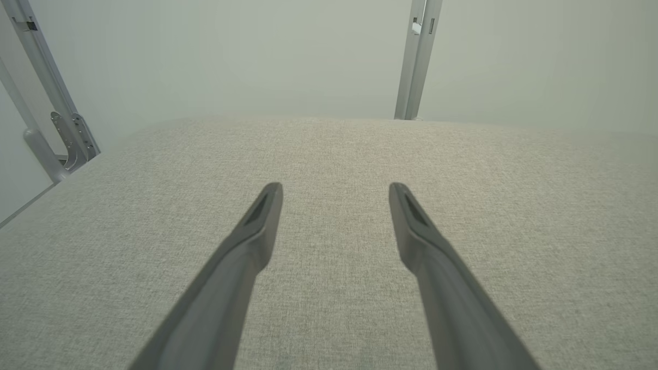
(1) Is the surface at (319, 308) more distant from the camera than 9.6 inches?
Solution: no
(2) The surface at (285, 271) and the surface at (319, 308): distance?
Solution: 1.5 inches
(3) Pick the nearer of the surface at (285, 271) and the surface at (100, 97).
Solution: the surface at (285, 271)
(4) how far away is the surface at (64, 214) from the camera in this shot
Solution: 10.3 inches
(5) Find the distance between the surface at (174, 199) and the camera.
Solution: 10.7 inches
